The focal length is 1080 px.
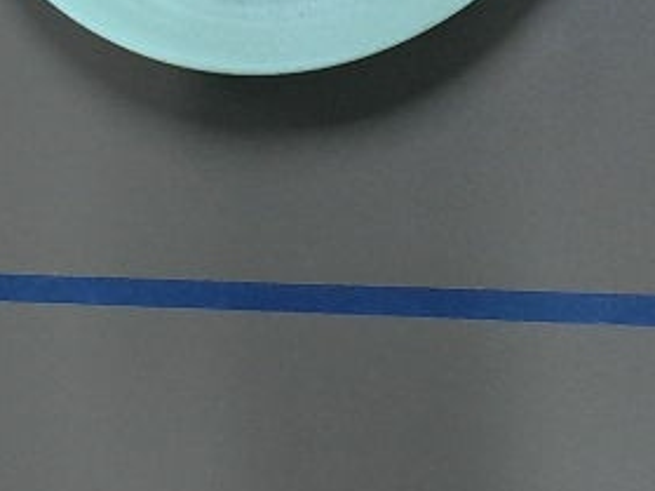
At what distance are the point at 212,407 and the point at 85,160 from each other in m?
0.100

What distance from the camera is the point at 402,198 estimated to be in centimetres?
37.2

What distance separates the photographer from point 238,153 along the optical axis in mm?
382

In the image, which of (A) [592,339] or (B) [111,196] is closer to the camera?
(A) [592,339]

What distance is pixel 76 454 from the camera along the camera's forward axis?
38.8cm

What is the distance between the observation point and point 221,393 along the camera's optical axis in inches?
14.97

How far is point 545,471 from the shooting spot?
363mm

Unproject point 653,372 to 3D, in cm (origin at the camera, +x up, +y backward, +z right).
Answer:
(-4.2, -35.9, 10.7)

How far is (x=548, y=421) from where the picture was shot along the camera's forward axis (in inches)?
14.30

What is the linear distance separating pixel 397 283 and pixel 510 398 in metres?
0.054

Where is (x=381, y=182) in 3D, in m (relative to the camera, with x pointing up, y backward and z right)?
(0.021, -0.374, 0.018)

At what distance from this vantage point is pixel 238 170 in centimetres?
38.1

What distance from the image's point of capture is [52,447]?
1.277 feet

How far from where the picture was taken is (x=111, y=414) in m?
0.386

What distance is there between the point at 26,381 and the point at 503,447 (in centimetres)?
17.3

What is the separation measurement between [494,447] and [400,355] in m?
0.044

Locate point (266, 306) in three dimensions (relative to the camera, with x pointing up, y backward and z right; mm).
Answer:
(-21, -379, -21)

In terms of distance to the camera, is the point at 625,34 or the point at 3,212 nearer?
the point at 625,34

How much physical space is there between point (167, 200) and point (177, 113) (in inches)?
1.21

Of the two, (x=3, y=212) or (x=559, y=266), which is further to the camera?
(x=3, y=212)

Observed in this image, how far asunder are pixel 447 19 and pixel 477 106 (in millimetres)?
31
